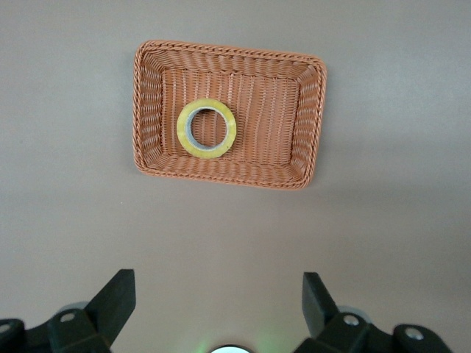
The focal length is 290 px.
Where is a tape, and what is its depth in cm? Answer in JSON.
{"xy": [202, 151], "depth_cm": 55.1}
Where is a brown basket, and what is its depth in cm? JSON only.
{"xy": [272, 90], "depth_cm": 56.5}
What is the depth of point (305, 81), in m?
0.54
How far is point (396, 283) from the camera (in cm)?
64.8
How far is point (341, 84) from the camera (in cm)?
56.1
